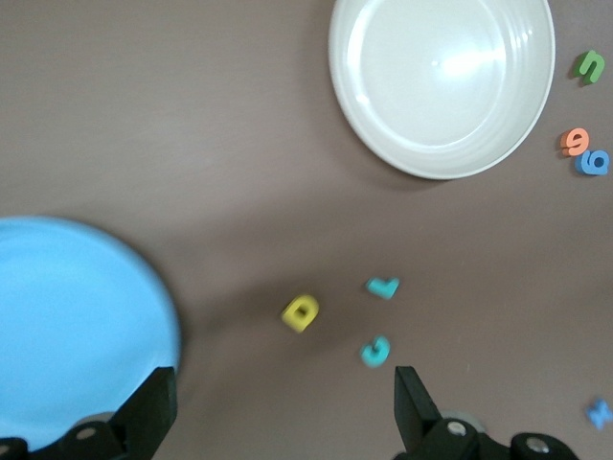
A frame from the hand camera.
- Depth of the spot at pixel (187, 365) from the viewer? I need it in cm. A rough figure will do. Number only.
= 32
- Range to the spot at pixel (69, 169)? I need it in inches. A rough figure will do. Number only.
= 11
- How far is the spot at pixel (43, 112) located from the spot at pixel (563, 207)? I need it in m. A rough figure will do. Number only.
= 0.47
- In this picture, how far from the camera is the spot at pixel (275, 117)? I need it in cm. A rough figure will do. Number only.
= 31
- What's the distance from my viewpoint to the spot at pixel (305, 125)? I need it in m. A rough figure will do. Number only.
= 0.31
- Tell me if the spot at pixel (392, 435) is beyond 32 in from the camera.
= No
